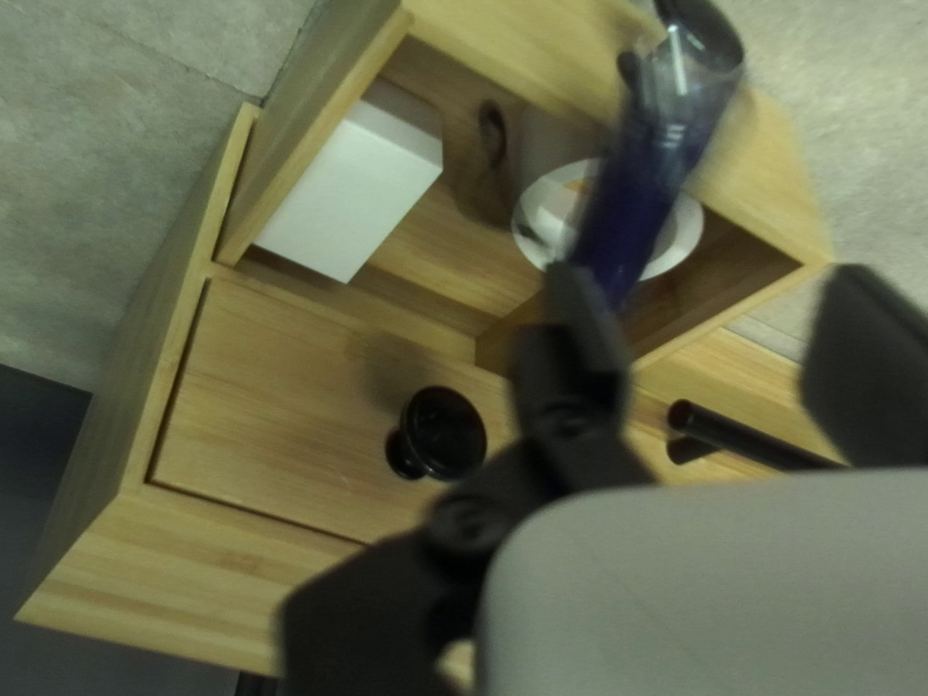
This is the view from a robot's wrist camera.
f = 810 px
<question>If this photo were flipped left-to-right, on which side would the drawer near (298,377) appear, right or left?
Options: left | right</question>
<answer>right</answer>
<question>Is the right half of the image free of the part of the drawer near (298,377)?
Options: yes | no</question>
<answer>yes</answer>
